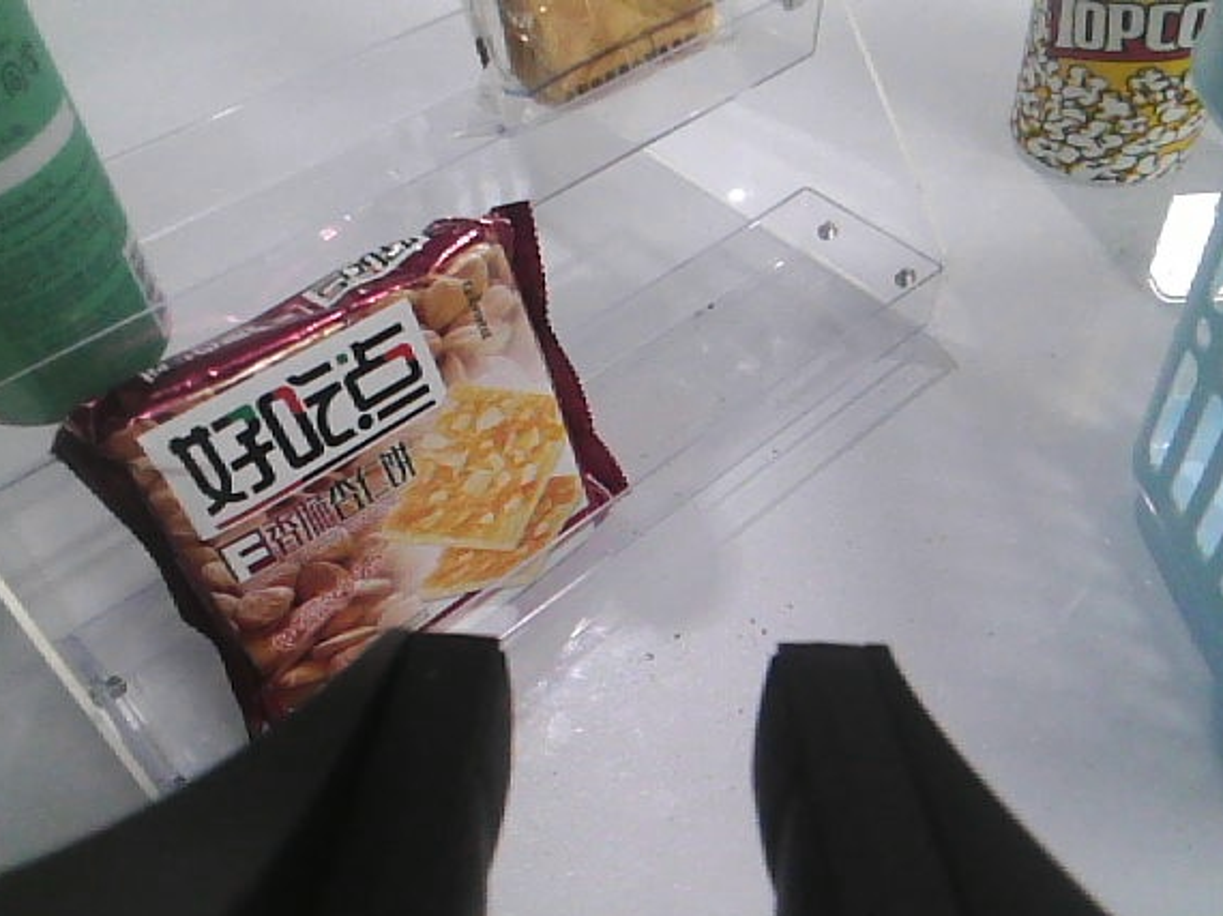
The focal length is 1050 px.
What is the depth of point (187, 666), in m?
0.363
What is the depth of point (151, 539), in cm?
28.3
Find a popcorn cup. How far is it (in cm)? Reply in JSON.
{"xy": [1108, 108], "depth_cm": 48.9}
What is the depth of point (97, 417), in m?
0.275
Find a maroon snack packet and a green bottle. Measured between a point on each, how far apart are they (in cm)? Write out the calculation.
Maroon snack packet: pixel (374, 455), depth ~ 30.8 cm
Green bottle: pixel (54, 299), depth ~ 27.6 cm
Gap across the image ~ 8.5 cm
Depth gap = 30.8 - 27.6 = 3.2 cm
Straight-line distance = sqrt(gap across the image**2 + depth gap**2) = sqrt(8.5**2 + 3.2**2) = 9.1 cm
